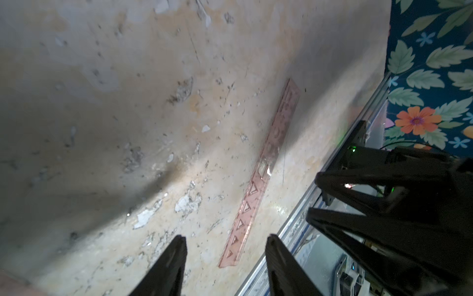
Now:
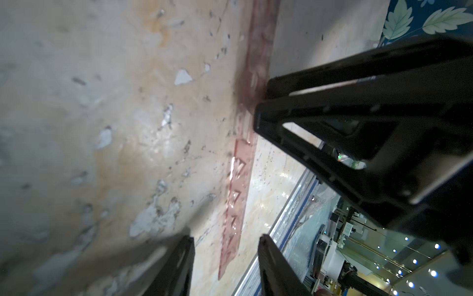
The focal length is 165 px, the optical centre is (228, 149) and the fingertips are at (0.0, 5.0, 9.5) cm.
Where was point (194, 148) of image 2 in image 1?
[210, 164]
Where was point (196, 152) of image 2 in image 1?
[211, 167]
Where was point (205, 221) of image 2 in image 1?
[217, 213]
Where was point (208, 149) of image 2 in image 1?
[219, 166]
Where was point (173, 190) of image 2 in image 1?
[198, 188]
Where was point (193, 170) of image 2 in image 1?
[209, 178]
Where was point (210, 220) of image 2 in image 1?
[220, 214]
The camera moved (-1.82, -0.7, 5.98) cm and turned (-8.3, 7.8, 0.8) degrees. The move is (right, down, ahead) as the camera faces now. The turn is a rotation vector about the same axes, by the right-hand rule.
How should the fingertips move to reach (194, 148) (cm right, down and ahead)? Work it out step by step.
Match in image 1: (210, 164)
Lens distortion: small
Corrected for the turn = (210, 164) rotated by (8.3, -7.8, -0.8) degrees = (187, 141)
Disparity in x = 187 - 194 = -7 px, too small to triangulate
Depth by eye ~ 8.1 cm
Right of the camera = (x - centre x) * depth / focal length = (194 - 228) * 8.1 / 165 = -1.7 cm
Down from the camera = (y - centre y) * depth / focal length = (148 - 149) * 8.1 / 165 = 0.0 cm
Offset = (right, down, depth) - fingertips = (-1.7, 0.0, 8.1) - (0.0, 5.0, 9.5) = (-1.7, -5.0, -1.4) cm
If I closed now, would that point be between the fingertips? no
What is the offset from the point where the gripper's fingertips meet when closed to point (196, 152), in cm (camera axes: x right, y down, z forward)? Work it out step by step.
Match in image 1: (211, 167)
Lens distortion: small
Corrected for the turn = (211, 167) rotated by (8.3, -7.8, -0.8) degrees = (188, 144)
Disparity in x = 188 - 196 = -8 px, too small to triangulate
Depth by eye ~ 8.2 cm
Right of the camera = (x - centre x) * depth / focal length = (196 - 228) * 8.2 / 165 = -1.6 cm
Down from the camera = (y - centre y) * depth / focal length = (152 - 149) * 8.2 / 165 = 0.1 cm
Offset = (right, down, depth) - fingertips = (-1.6, 0.1, 8.2) - (0.0, 5.0, 9.5) = (-1.6, -4.9, -1.3) cm
If I closed now, would that point be between the fingertips? no
